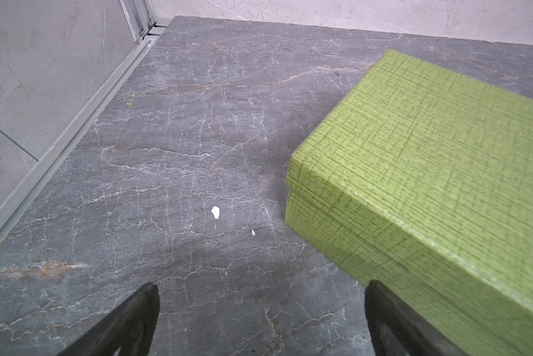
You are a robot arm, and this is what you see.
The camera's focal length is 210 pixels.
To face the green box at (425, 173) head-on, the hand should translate 3.1 in to the right and 1.7 in up.
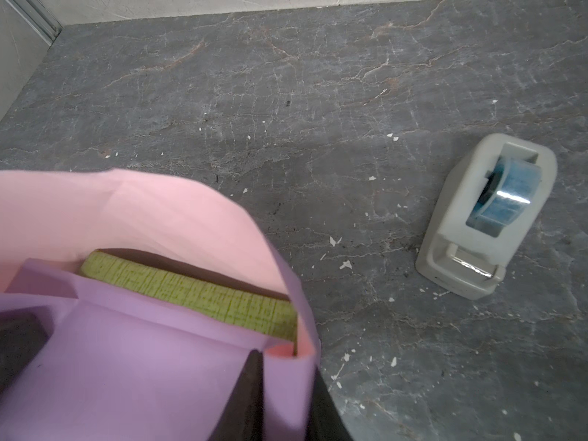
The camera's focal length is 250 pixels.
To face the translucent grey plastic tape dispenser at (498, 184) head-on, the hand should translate 6.1 in to the right and 1.2 in up.
